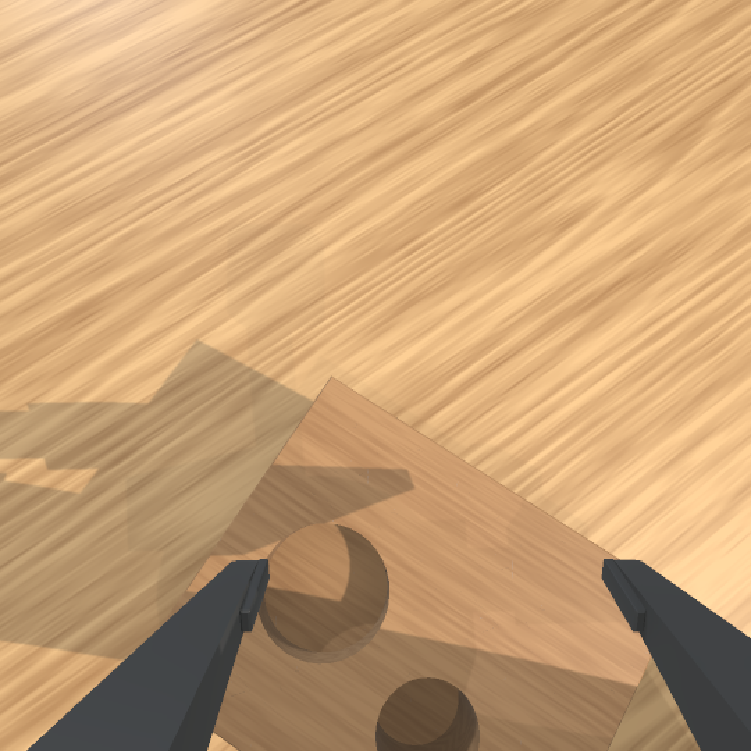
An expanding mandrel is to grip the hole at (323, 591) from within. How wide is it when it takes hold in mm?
42 mm
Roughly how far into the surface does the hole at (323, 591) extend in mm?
15 mm
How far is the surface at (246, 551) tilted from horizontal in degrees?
0 degrees
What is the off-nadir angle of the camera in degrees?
14 degrees
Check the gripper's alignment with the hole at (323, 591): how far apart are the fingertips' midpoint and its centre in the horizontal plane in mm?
31 mm
